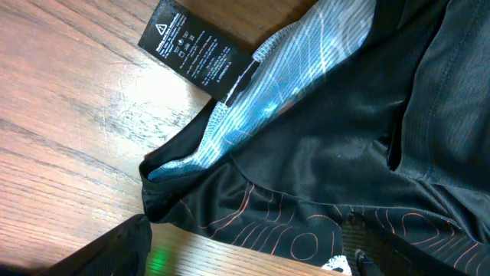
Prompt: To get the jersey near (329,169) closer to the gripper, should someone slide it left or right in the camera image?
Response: Left

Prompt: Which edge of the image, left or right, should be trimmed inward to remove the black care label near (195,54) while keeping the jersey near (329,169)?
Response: Left

